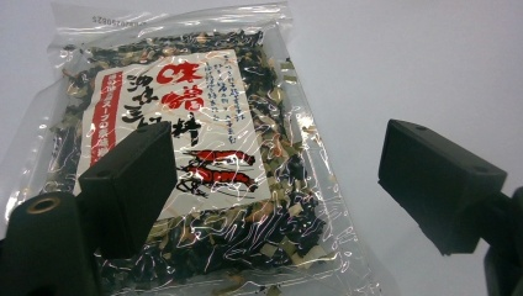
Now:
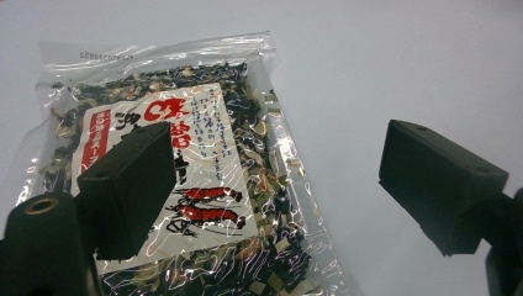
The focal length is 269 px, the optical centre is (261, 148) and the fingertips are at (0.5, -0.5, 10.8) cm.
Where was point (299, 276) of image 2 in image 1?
[312, 241]
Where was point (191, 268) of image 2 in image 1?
[201, 227]
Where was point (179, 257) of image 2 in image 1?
[188, 216]
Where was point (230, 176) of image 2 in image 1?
[242, 140]
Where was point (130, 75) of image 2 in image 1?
[143, 40]
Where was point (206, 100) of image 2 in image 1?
[220, 66]
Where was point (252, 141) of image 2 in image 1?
[267, 106]
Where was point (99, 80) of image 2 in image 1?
[112, 44]
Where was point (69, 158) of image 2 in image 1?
[80, 116]
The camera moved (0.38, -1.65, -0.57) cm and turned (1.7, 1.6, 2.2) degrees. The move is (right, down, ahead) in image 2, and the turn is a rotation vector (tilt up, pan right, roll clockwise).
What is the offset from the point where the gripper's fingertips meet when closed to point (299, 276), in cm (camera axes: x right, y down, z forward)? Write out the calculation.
Same point in image 1: (312, 241)
Lens distortion: small
With the camera's turn undone = (312, 241) rotated by (-1.7, -1.6, -2.2) degrees = (308, 248)
Parallax in y = 248 - 276 = -28 px
Pixels from centre = 248 - 148 = 100 px
Depth = (focal length · move down - pixels from centre · move ahead) / parallax = (269 · (-1.65) - 100 · (-0.57)) / (-28) = (-443.85 - (-57)) / (-28) = -386.85 / (-28) = 13.8 cm
Right of the camera = (x - centre x) · depth / focal length = (299 - 261) · 13.8 / 269 = 1.9 cm
Down from the camera = (y - centre y) · depth / focal length = (276 - 148) · 13.8 / 269 = 6.6 cm
From the fingertips = (right, down, depth) - fingertips = (1.9, 6.6, 13.8) - (0.5, -0.5, 10.8) = (1.4, 7.1, 3.0) cm
Between the fingers? no
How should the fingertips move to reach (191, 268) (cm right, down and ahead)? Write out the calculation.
Same point in image 1: (201, 227)
Lens distortion: small
With the camera's turn undone = (201, 227) rotated by (-1.7, -1.6, -2.2) degrees = (196, 239)
Parallax in y = 239 - 268 = -29 px
Pixels from centre = 239 - 148 = 91 px
Depth = (focal length · move down - pixels from centre · move ahead) / parallax = (269 · (-1.65) - 91 · (-0.57)) / (-29) = (-443.85 - (-51.87)) / (-29) = -391.98 / (-29) = 13.5 cm
Right of the camera = (x - centre x) · depth / focal length = (191 - 261) · 13.5 / 269 = -3.5 cm
Down from the camera = (y - centre y) · depth / focal length = (268 - 148) · 13.5 / 269 = 6.0 cm
From the fingertips = (right, down, depth) - fingertips = (-3.5, 6.0, 13.5) - (0.5, -0.5, 10.8) = (-4.0, 6.5, 2.7) cm
Between the fingers? no
